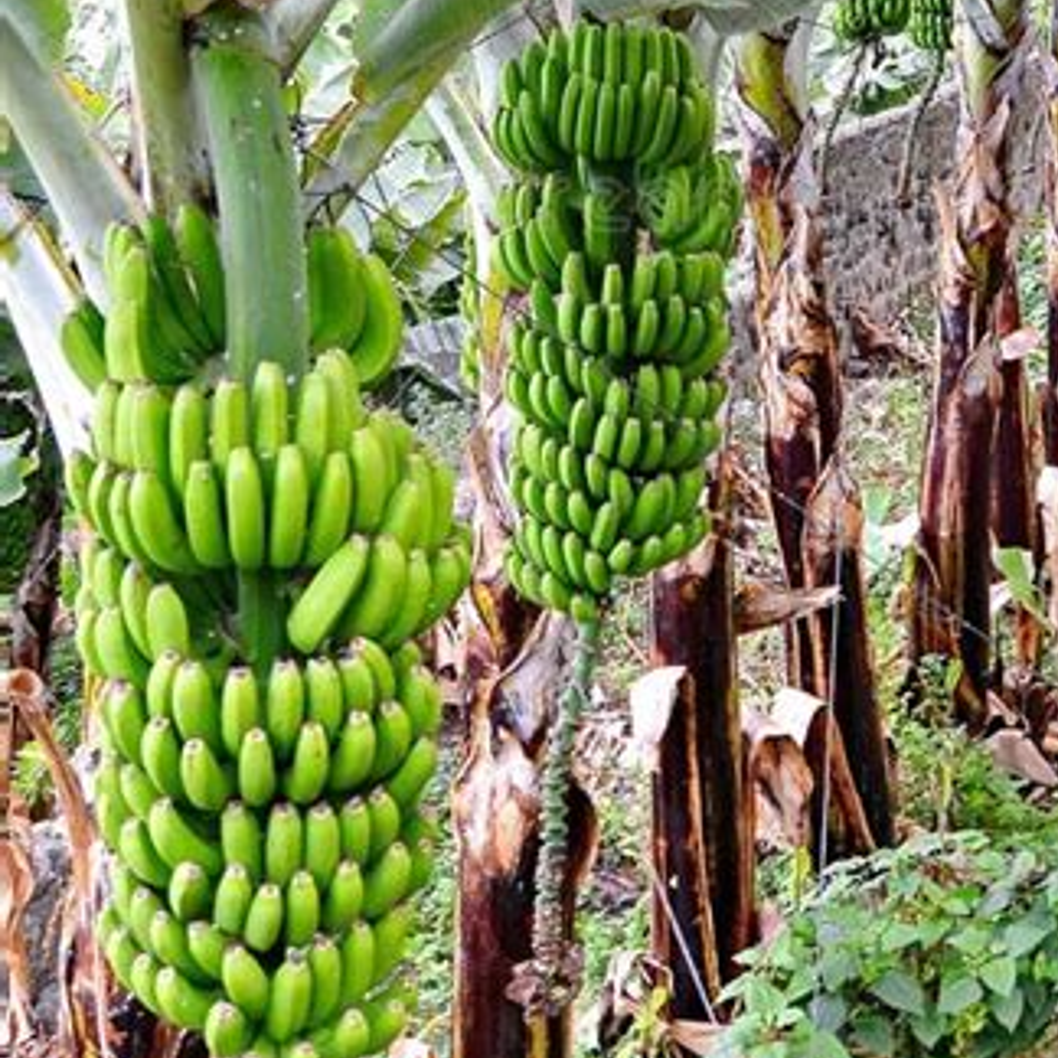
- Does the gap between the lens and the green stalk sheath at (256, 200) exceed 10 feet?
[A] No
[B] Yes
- A
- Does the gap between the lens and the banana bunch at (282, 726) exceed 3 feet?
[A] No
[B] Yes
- B
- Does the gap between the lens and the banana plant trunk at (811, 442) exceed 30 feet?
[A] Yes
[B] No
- B
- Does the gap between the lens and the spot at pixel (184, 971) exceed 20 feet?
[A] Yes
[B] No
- B
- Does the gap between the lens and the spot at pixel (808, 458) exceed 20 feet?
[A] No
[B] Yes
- A
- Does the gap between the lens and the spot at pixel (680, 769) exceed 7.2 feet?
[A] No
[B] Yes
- B
